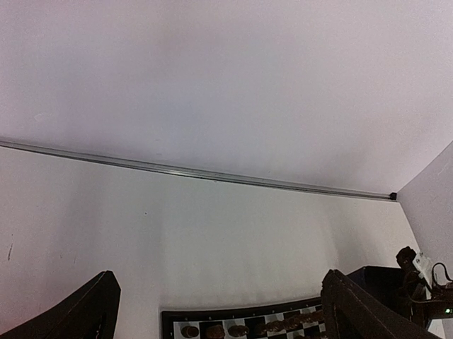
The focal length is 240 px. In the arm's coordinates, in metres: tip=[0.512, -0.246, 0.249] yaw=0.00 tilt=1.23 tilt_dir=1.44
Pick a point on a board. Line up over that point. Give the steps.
Board: pixel (175, 320)
Spot straight below the gripper: (153, 327)
Offset right in the image ~ 0.025 m
Offset up in the image ~ 0.011 m
Image right, in the arm's axes = (cos(yaw), sin(yaw)) = (cos(0.00), sin(0.00)) = (1.000, 0.000)
Image up, in the arm's axes = (-sin(yaw), cos(yaw)) = (0.000, 1.000)
Move = offset right * image right + offset up * image up = 0.025 * (1.000, 0.000) + 0.011 * (0.000, 1.000) = (0.025, 0.011) m
New position = tip + move = (0.512, -0.246) + (0.025, 0.011) = (0.537, -0.235) m
Length of the move = sqrt(0.025**2 + 0.011**2) = 0.027 m
Lined up already (within 0.02 m)? 0.027 >= 0.02, so no
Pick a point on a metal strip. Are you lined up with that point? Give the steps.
Metal strip: pixel (98, 159)
Spot straight below the gripper: (153, 327)
Offset right in the image ~ -0.144 m
Offset up in the image ~ 0.258 m
Image right, in the arm's axes = (cos(yaw), sin(yaw)) = (cos(0.00), sin(0.00)) = (1.000, 0.000)
Image up, in the arm's axes = (-sin(yaw), cos(yaw)) = (0.000, 1.000)
Move = offset right * image right + offset up * image up = -0.144 * (1.000, 0.000) + 0.258 * (0.000, 1.000) = (-0.144, 0.258) m
New position = tip + move = (0.512, -0.246) + (-0.144, 0.258) = (0.368, 0.012) m
Length of the move = sqrt((-0.144)**2 + 0.258**2) = 0.295 m
Lined up (within 0.02 m)? 0.295 >= 0.02, so no
